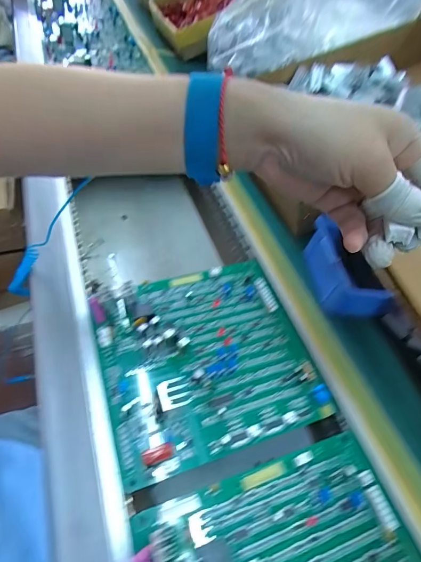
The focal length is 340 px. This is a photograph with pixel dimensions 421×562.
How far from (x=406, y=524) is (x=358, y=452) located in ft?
0.175

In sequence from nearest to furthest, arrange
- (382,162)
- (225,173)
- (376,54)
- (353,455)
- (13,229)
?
(382,162) → (225,173) → (353,455) → (13,229) → (376,54)

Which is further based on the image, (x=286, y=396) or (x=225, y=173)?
(x=286, y=396)

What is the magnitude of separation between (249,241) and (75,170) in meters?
0.229

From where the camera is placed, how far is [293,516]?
25.0cm

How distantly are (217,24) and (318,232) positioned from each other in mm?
469

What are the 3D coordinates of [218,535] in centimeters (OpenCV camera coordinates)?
(0.5, 17.6, 23.8)

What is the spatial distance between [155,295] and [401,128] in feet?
0.829

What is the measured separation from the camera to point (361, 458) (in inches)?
11.00

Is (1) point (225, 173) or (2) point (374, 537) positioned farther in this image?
(2) point (374, 537)

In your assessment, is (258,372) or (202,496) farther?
(258,372)

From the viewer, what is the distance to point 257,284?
0.372m

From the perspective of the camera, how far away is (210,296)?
362 millimetres

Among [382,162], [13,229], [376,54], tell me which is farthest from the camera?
[376,54]

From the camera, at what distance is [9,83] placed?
211 millimetres

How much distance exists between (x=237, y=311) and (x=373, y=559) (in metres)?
0.217

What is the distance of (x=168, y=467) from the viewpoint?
0.856 ft

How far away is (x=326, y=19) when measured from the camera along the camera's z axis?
0.575 metres

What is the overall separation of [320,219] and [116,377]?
0.253 metres

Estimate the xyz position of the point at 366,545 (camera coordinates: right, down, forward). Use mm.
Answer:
(111, 188, 245)

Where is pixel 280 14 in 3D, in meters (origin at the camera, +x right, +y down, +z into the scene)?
(0.118, -0.448, 0.579)

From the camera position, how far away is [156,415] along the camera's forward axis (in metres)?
0.281

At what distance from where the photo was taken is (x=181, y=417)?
28.3 cm
